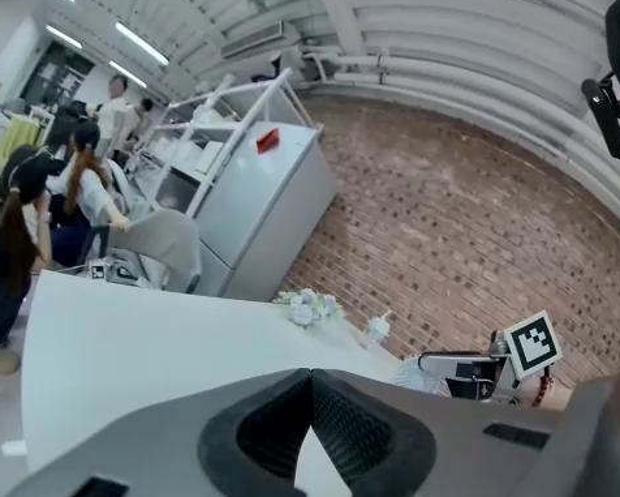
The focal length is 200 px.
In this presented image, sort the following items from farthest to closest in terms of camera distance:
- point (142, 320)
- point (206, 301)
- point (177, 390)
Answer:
point (206, 301)
point (142, 320)
point (177, 390)

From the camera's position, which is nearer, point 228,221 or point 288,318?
point 288,318

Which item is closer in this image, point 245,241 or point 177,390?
point 177,390

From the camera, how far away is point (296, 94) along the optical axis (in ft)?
6.977

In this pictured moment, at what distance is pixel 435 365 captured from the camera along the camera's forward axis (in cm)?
22.0

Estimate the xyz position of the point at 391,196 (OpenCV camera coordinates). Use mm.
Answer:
(574, -377, 1340)

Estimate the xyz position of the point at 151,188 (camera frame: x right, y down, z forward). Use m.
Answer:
(-1.620, -0.659, 1.701)

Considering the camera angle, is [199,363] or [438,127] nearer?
[199,363]

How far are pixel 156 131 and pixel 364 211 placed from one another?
3.353m

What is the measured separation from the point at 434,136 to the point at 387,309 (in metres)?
1.371

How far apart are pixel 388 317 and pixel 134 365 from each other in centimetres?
123.3

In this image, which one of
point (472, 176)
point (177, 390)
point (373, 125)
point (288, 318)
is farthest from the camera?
point (373, 125)

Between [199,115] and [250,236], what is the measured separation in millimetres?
1604

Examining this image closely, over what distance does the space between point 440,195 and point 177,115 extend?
144.57 inches

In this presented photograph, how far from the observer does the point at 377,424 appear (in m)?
0.053

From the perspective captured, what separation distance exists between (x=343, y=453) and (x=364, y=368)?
2.092 ft

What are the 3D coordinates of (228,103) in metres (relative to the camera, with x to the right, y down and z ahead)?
(-0.830, -1.527, 1.763)

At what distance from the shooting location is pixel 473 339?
2.909ft

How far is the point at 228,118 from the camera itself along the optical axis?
4.859ft

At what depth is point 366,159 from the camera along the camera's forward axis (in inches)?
58.99

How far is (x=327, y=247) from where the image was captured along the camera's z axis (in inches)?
56.54

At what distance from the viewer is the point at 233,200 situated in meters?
1.082

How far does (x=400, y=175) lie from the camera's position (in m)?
1.351
